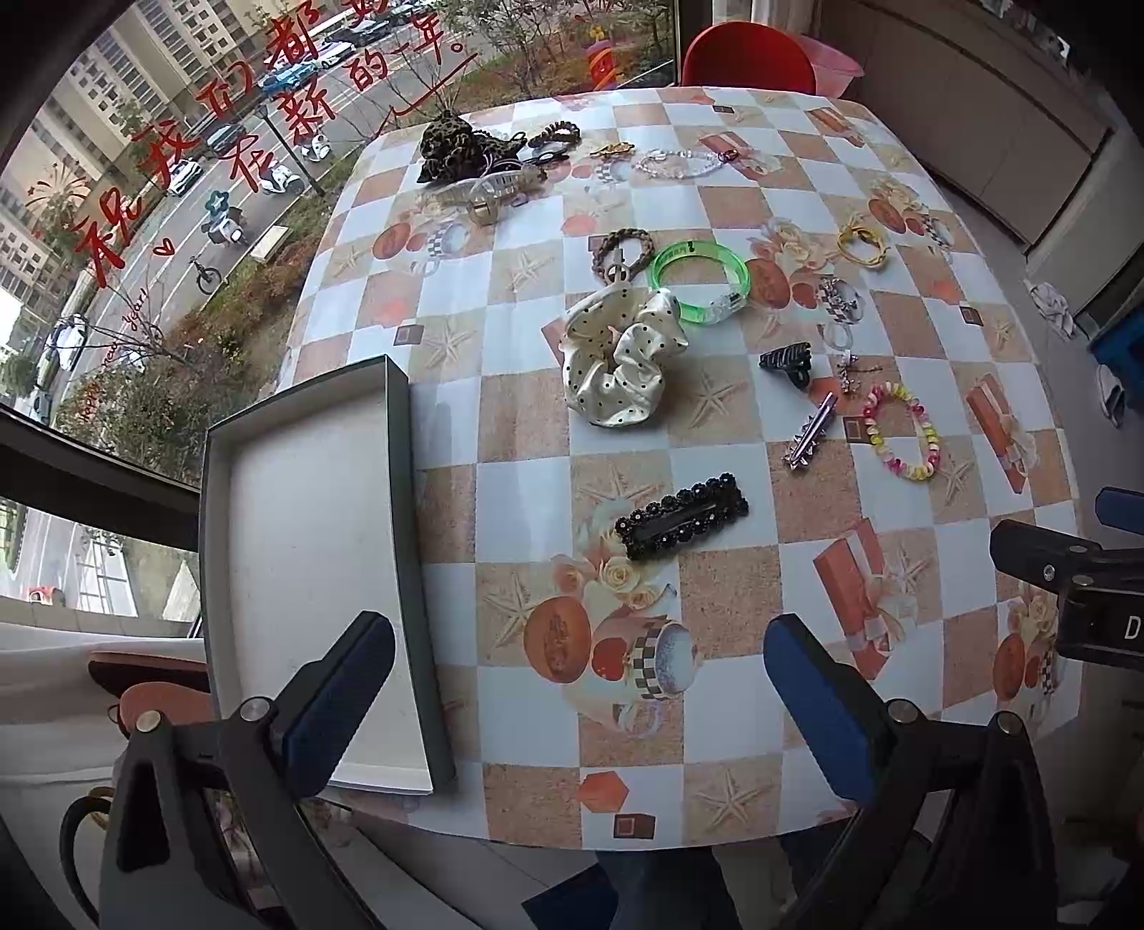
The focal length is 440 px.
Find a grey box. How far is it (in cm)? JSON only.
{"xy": [401, 516], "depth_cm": 26.7}
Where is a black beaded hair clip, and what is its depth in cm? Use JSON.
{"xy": [682, 516], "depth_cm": 26.5}
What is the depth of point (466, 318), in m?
0.332
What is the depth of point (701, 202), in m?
0.335
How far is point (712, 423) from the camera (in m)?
0.282
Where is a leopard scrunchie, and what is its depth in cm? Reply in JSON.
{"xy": [450, 146], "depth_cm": 35.9}
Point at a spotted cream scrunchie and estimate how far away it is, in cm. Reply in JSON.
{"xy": [620, 355], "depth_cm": 26.8}
